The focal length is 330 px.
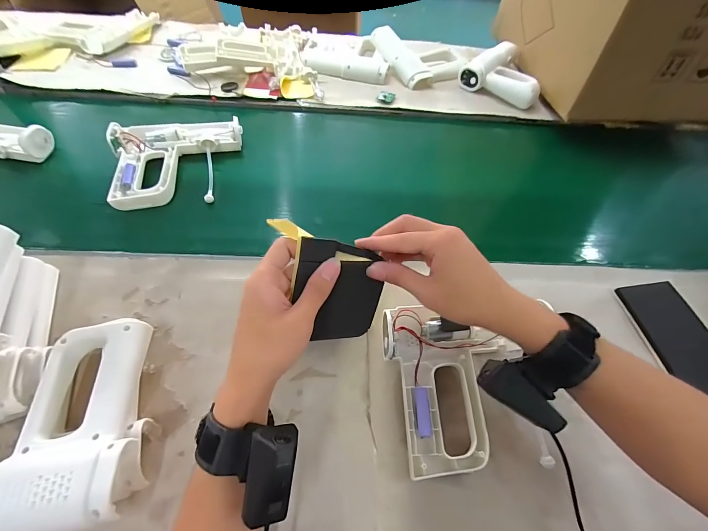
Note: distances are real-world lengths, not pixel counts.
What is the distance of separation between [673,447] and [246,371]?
33.6 cm

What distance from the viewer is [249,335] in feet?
0.84

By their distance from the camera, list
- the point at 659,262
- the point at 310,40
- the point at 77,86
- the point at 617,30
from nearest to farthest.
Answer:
the point at 617,30 → the point at 77,86 → the point at 310,40 → the point at 659,262

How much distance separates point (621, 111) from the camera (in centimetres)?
65.8

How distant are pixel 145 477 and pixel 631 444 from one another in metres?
0.45

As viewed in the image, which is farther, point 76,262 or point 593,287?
point 593,287

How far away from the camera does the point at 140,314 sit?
1.369 feet

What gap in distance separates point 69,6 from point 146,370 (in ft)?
5.99

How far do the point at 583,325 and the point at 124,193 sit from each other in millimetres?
629

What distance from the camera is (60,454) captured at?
288 millimetres

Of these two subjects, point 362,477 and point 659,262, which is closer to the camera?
point 362,477

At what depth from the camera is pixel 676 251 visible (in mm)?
1145

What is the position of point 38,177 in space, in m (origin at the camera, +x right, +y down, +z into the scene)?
(-0.565, -0.157, 0.582)

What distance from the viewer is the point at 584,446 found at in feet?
1.18

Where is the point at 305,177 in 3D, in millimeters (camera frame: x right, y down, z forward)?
(-119, -217, 799)

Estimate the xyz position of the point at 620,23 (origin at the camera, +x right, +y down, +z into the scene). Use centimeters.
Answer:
(44.7, -40.6, 54.5)

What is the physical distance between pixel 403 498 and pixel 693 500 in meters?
0.23

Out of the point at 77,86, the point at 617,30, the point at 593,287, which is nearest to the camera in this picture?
the point at 593,287

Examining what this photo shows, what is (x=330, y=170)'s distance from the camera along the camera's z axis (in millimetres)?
801

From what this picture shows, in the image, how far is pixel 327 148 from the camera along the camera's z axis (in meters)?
0.78

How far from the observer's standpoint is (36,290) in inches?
15.42

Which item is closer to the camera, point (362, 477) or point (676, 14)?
point (362, 477)

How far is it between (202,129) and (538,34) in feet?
2.54
